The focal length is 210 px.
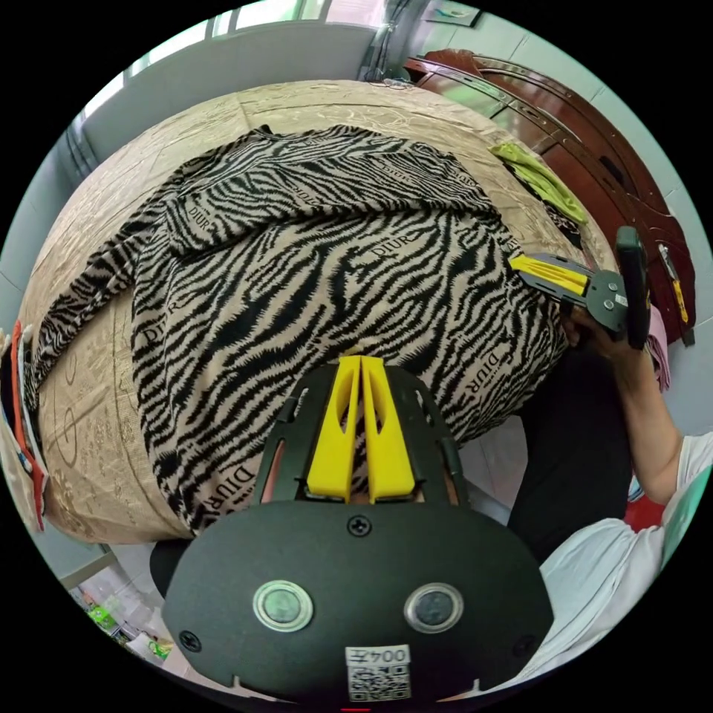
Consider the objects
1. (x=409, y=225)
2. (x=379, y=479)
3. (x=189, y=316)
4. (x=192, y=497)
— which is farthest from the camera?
(x=409, y=225)

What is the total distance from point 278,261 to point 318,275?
46 millimetres

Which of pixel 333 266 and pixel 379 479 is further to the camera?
pixel 333 266

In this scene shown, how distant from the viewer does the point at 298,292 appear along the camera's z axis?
185 mm

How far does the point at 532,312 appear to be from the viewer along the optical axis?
23.5 centimetres

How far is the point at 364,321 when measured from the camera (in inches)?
7.47

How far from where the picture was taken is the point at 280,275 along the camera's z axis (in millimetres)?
187

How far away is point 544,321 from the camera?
239 millimetres

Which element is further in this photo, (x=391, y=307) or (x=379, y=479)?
(x=391, y=307)

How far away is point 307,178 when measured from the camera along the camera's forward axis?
23.2 centimetres

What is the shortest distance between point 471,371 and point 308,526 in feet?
0.67

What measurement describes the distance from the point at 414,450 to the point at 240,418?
0.14 m

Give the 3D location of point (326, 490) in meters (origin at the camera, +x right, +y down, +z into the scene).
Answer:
(-0.011, 0.041, 0.060)

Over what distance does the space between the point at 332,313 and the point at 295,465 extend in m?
0.14

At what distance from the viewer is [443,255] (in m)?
0.23

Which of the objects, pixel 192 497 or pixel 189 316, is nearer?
pixel 192 497

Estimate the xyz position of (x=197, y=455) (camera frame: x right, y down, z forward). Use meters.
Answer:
(-0.126, 0.071, 0.125)

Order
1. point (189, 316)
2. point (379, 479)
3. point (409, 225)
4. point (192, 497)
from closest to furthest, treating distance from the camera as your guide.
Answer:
point (379, 479) < point (192, 497) < point (189, 316) < point (409, 225)

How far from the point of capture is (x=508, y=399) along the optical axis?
23.3 centimetres

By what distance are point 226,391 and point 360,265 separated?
17.5 centimetres

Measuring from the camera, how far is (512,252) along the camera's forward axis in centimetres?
26.1

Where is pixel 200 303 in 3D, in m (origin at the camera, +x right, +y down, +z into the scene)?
(-0.157, -0.060, 0.166)

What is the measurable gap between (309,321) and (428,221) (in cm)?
22.0
